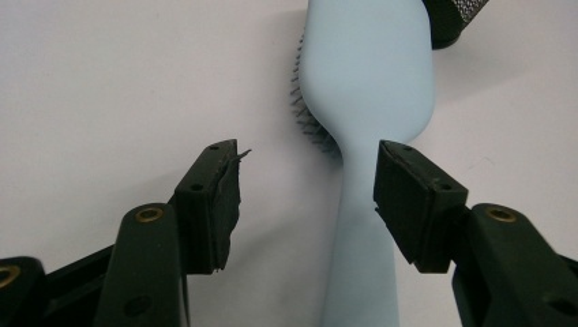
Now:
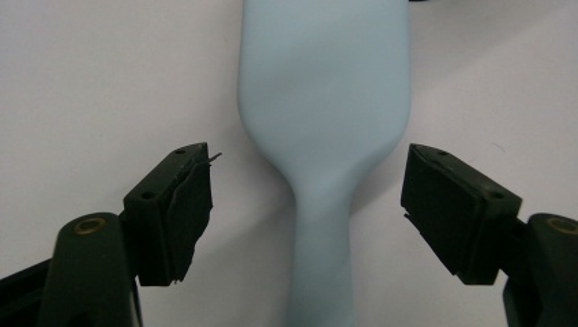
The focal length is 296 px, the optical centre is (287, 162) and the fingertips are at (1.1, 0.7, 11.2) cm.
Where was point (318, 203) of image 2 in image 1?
[366, 156]
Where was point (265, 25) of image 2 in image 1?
[325, 17]
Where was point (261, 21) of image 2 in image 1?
[321, 13]
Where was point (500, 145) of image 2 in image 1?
[490, 160]
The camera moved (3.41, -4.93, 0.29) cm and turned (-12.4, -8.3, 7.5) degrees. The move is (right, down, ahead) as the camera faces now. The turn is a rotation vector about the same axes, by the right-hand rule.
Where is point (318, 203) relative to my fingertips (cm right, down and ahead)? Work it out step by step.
Match in image 1: (366, 156)
Lens distortion: small
Without the rotation = (366, 156) rotated by (12.4, 8.3, -7.5) degrees = (412, 74)
Shift in y = 74 - 203 = -129 px
Pixels from centre = 74 - 162 = -88 px
Depth = (focal length * move down - pixels from centre * move ahead) / shift = (296 * (-4.93) - (-88) * 0.29) / (-129) = (-1459.28 - (-25.52)) / (-129) = -1433.76 / (-129) = 11.1 cm
Right of the camera = (x - centre x) * depth / focal length = (318 - 287) * 11.1 / 296 = 1.2 cm
Down from the camera = (y - centre y) * depth / focal length = (203 - 162) * 11.1 / 296 = 1.5 cm
From the fingertips = (right, down, depth) - fingertips = (1.2, 1.5, 11.1) - (1.1, 0.7, 11.2) = (0.1, 0.8, -0.1) cm
Is that point where the fingertips would close? yes
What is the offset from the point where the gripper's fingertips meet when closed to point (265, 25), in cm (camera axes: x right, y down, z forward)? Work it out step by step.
Match in image 1: (325, 17)
Lens distortion: small
Without the rotation = (325, 17) rotated by (12.4, 8.3, -7.5) degrees = (351, -87)
Shift in y = -87 - 25 = -112 px
Pixels from centre = -87 - 162 = -249 px
Depth = (focal length * move down - pixels from centre * move ahead) / shift = (296 * (-4.93) - (-249) * 0.29) / (-112) = (-1459.28 - (-72.21)) / (-112) = -1387.07 / (-112) = 12.4 cm
Right of the camera = (x - centre x) * depth / focal length = (265 - 287) * 12.4 / 296 = -0.9 cm
Down from the camera = (y - centre y) * depth / focal length = (25 - 162) * 12.4 / 296 = -5.7 cm
From the fingertips = (right, down, depth) - fingertips = (-0.9, -5.7, 12.4) - (1.1, 0.7, 11.2) = (-2.0, -6.4, 1.2) cm
Is that point where the fingertips would close? no
